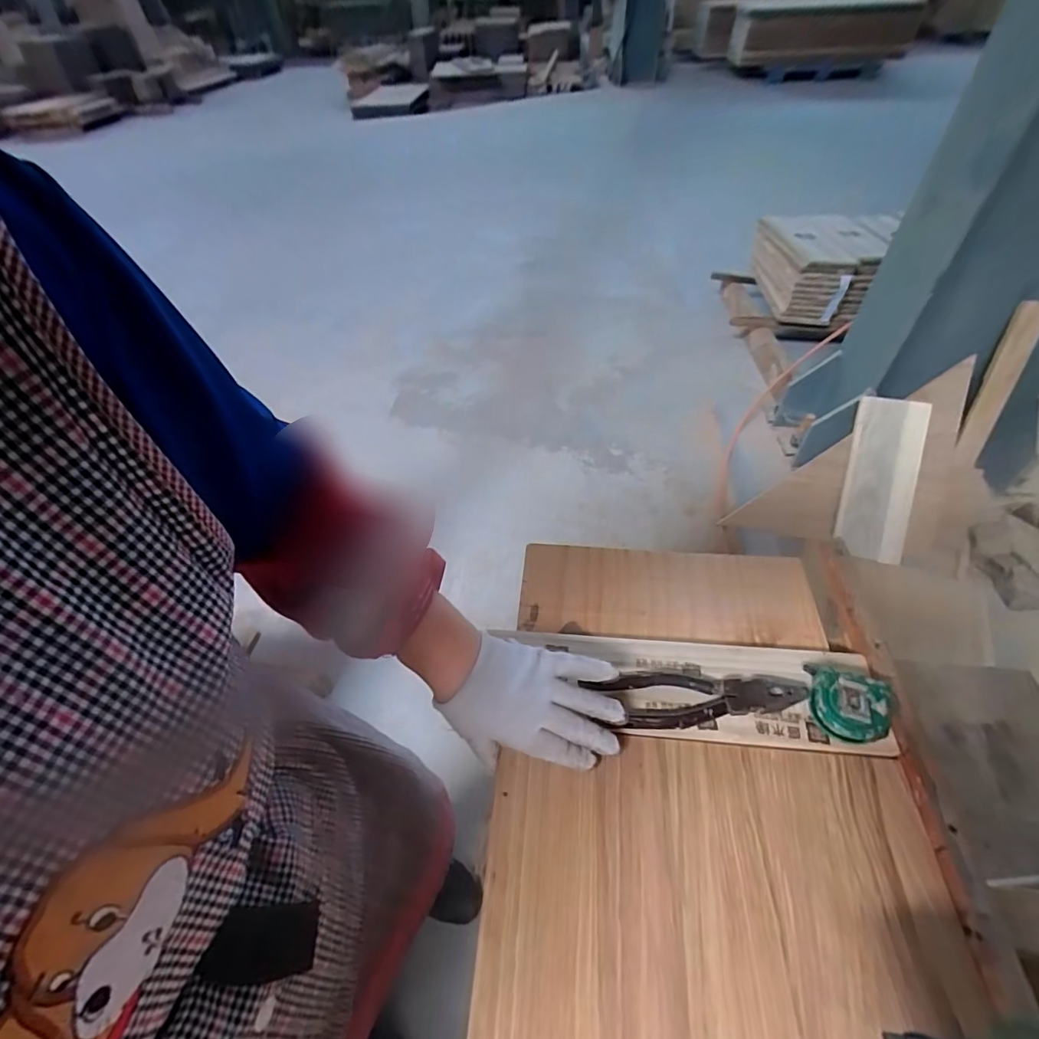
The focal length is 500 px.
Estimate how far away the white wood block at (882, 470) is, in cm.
111.5
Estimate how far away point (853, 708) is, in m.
0.42
